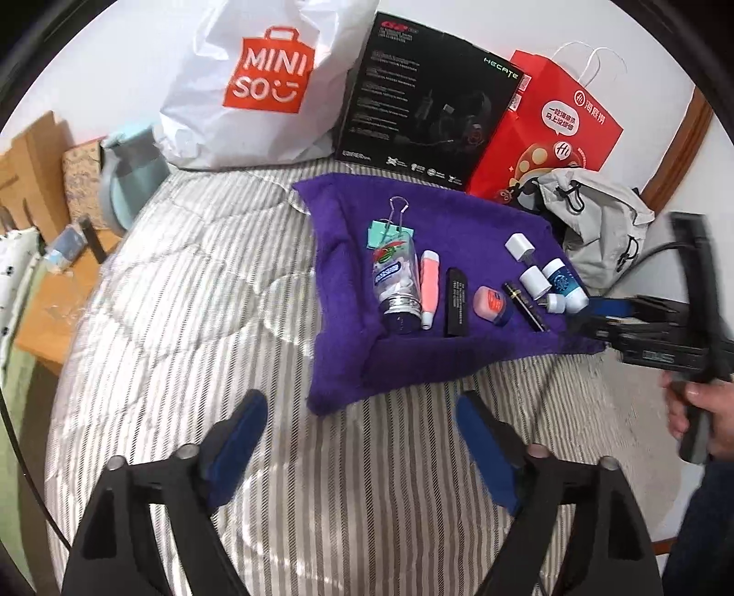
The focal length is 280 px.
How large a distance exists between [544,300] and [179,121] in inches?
19.53

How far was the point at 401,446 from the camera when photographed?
0.578ft

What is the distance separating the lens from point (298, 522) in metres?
0.134

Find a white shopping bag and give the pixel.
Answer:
[266, 82]

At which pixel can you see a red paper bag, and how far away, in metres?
(550, 128), 0.270 metres

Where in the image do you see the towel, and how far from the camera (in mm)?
(436,366), 194 mm

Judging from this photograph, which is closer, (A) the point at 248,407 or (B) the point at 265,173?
(A) the point at 248,407

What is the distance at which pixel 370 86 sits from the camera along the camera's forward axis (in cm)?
26.7

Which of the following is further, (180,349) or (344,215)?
(344,215)

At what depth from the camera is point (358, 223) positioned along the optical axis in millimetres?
276

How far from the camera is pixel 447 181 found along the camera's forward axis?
39.2 cm

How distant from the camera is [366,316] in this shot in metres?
0.186

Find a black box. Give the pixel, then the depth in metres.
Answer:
[426,101], 0.283 metres

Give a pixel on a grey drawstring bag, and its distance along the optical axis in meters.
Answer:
[596, 229], 0.306 meters

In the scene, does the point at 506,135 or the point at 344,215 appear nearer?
the point at 344,215

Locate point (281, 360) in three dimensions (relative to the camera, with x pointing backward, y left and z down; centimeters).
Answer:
(-19.2, 5.7, 3.0)

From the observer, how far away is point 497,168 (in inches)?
13.77

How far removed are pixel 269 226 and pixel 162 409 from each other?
19.6cm

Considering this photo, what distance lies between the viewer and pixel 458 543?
0.460 feet

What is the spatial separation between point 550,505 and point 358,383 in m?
0.133

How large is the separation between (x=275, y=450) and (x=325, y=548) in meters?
0.071

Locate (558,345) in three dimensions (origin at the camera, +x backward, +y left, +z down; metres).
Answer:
(-0.239, -0.202, 0.028)

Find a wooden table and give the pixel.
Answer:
(46, 303)
